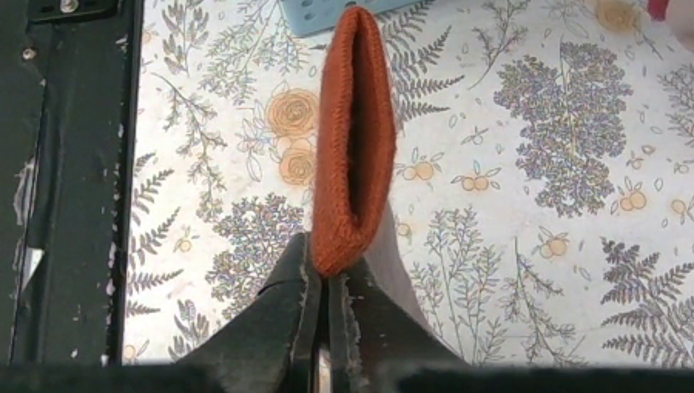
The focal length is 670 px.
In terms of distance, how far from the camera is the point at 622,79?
45.2 cm

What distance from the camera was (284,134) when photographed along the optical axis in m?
0.457

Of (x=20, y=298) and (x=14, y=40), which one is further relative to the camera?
(x=14, y=40)

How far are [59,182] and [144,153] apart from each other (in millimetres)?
62

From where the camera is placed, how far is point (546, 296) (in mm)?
400

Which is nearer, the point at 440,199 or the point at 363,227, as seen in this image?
the point at 363,227

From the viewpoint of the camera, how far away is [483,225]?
1.379 feet

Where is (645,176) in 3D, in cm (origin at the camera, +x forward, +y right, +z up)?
(42.4, 18.8, 1.3)

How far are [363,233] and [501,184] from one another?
13.09 inches

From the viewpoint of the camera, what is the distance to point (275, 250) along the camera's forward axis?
0.424 metres

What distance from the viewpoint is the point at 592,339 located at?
1.273 ft

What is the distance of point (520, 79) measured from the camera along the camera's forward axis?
1.505ft

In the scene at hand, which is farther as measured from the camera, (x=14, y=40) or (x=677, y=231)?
(x=14, y=40)

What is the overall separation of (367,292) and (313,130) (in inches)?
13.97

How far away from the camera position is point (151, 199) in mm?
445

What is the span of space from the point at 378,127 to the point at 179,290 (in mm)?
319

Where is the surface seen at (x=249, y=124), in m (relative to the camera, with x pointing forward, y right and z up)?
(0.462, -0.068, 0.051)
